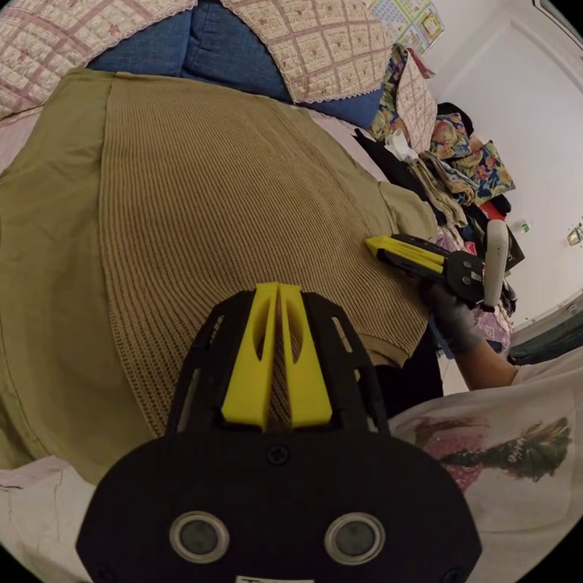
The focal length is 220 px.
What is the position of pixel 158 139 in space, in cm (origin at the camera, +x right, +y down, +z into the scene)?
(-28.0, -32.3, 34.8)

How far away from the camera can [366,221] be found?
23.10 inches

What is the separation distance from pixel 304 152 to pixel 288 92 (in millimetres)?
513

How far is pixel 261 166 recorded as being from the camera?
0.466 meters

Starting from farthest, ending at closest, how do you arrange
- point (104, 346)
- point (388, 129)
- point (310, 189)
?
point (388, 129) → point (310, 189) → point (104, 346)

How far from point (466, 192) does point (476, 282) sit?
1270 millimetres

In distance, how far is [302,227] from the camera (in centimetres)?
44.1

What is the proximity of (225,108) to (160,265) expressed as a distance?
2.008 ft

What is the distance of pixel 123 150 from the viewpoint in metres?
0.284

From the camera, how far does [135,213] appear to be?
0.868 ft

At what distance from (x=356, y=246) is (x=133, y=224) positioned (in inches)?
18.15

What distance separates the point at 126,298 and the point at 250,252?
0.199m

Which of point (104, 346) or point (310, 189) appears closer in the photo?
point (104, 346)

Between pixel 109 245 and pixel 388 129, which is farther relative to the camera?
pixel 388 129

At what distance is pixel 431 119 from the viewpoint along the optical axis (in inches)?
68.34

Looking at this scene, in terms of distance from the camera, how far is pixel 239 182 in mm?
404

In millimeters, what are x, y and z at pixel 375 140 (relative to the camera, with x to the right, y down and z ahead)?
(641, -1118, 1357)

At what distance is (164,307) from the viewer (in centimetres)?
21.5

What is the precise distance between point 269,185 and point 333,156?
0.415 meters

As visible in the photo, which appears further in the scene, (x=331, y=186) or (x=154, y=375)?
(x=331, y=186)

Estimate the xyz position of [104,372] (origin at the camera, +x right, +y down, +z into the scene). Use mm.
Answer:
(-179, 79, 156)

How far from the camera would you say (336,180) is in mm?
606

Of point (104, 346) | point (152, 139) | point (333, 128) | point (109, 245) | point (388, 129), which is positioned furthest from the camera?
point (388, 129)
